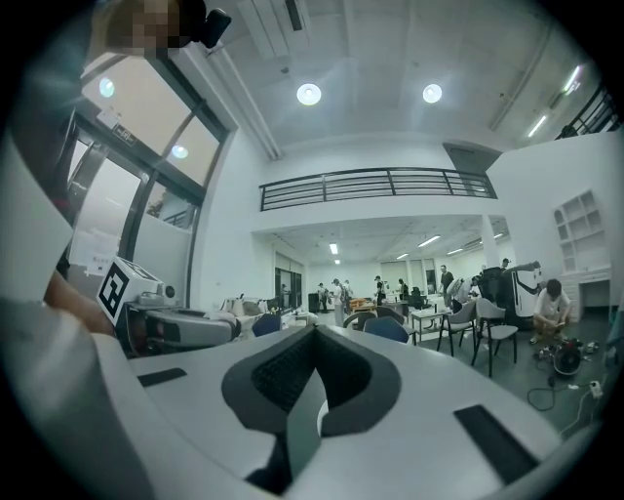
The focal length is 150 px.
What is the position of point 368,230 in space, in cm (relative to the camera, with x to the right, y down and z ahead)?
(167.3, -56.1, 441.0)

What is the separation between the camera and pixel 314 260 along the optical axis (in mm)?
7740

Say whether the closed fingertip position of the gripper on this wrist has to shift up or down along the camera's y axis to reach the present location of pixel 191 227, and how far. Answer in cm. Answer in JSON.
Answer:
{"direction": "up", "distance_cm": 47.6}

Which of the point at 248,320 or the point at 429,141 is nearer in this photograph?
the point at 248,320

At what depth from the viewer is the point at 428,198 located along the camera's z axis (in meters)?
2.909

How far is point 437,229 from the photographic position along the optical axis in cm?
422.9

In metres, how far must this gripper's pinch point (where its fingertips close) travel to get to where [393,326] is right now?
1.623

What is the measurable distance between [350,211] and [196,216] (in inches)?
126.52

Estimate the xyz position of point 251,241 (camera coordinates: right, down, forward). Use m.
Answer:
(-1.599, -0.184, 3.552)

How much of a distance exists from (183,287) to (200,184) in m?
2.132

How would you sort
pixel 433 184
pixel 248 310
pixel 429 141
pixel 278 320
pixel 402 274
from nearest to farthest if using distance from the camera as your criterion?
pixel 278 320
pixel 248 310
pixel 433 184
pixel 429 141
pixel 402 274

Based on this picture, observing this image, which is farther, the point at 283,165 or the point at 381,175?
the point at 283,165

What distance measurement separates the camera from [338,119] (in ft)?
11.087

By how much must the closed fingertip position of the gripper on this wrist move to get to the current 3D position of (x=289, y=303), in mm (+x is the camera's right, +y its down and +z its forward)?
(-1094, 2318, 6064)

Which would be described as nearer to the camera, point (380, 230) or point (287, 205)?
point (287, 205)

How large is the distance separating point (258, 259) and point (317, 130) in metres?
4.152

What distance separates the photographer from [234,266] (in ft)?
9.558

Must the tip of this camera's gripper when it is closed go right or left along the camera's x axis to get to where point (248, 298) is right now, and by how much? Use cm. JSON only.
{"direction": "left", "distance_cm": 118.6}

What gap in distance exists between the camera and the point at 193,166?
2.318m

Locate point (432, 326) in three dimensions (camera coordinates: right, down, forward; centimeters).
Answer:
(268.2, 176.4, 258.0)

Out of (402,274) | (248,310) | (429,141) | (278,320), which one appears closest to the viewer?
(278,320)

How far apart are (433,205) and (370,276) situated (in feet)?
14.287

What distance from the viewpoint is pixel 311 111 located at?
3.150 metres

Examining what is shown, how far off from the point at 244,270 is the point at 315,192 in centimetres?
259.8

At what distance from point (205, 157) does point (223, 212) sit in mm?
1482

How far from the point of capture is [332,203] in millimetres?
3297

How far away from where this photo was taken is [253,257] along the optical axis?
140.70 inches
